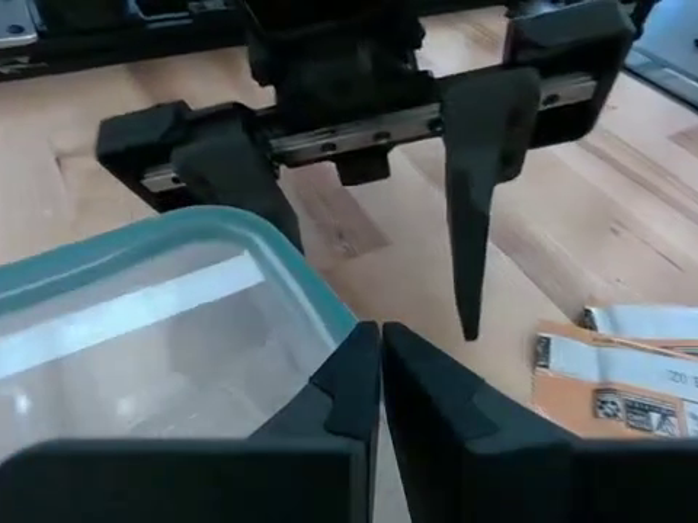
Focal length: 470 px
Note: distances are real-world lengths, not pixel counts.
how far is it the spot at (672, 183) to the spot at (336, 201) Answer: Around 7.8 inches, point to point.
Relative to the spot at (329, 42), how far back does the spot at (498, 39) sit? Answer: Estimated 8.8 inches.
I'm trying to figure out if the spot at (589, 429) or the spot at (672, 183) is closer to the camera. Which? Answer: The spot at (589, 429) is the nearer one.
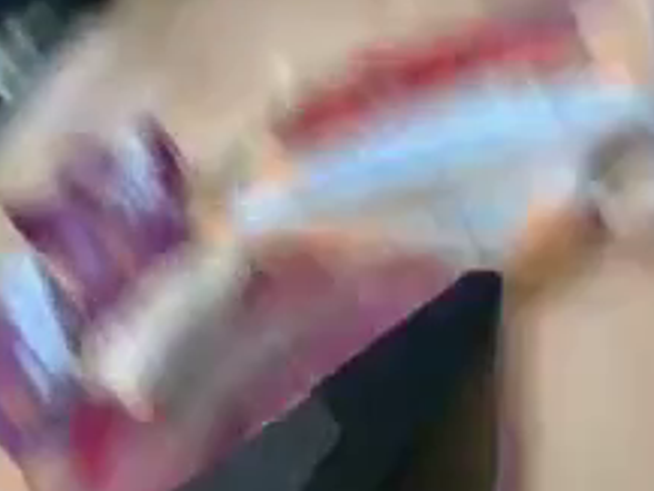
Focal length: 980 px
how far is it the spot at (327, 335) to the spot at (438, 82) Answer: Around 4.1 inches, point to point.
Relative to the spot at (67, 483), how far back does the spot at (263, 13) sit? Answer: Estimated 8.0 inches.
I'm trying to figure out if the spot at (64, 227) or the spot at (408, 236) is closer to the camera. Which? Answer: The spot at (408, 236) is the nearer one.
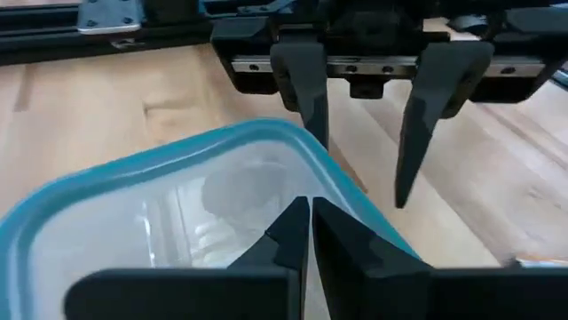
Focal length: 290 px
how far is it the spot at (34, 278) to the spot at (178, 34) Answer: Around 9.6 inches, point to point.
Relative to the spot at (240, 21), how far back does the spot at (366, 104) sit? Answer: Estimated 3.8 inches.
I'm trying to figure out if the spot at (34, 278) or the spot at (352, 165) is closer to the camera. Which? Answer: The spot at (34, 278) is the nearer one.
